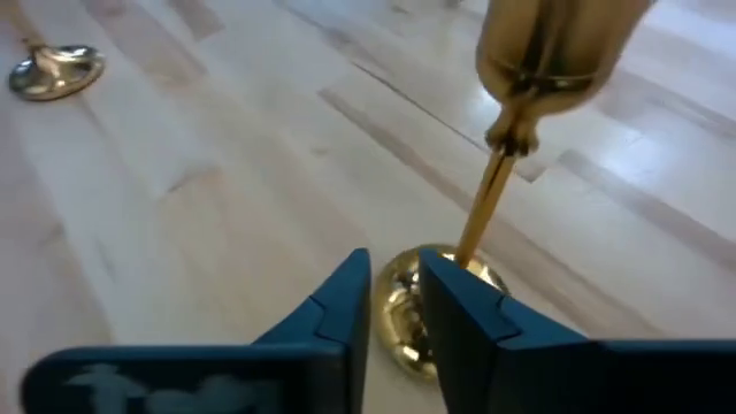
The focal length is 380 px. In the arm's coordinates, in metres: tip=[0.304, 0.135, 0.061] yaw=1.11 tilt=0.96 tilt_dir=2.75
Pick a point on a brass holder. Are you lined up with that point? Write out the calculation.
Brass holder: pixel (60, 69)
Where the gripper would land if lowered vertically: (404, 337)
Gap right in the image ≈ -0.252 m
Gap up in the image ≈ 0.200 m
Image right, in the arm's axes = (cos(yaw), sin(yaw)) = (cos(1.11), sin(1.11)) = (0.445, 0.896)
Image up, in the arm's axes = (-sin(yaw), cos(yaw)) = (-0.896, 0.445)
Move = gap right * image right + gap up * image up = -0.252 * (0.445, 0.896) + 0.200 * (-0.896, 0.445) = (-0.291, -0.137) m
Target = tip + move = (0.304, 0.135) + (-0.291, -0.137) = (0.013, -0.002) m
Distance to move = sqrt((-0.291)^2 + (-0.137)^2) = 0.322 m
Lined up (within 0.02 m)? 0.322 >= 0.02, so no
